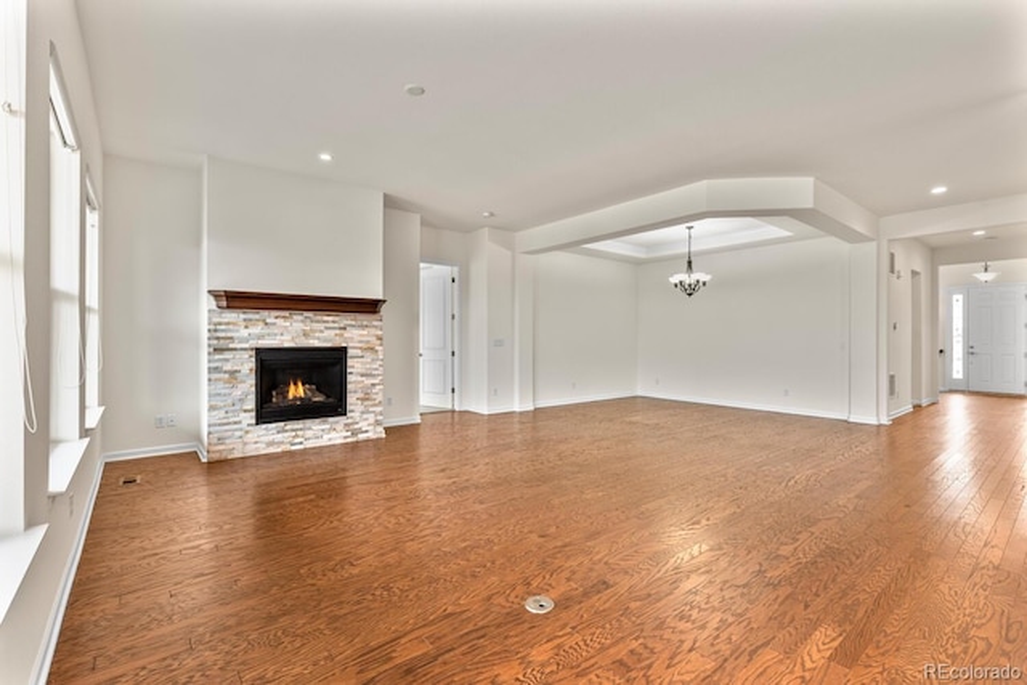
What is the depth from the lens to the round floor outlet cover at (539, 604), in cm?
227.5
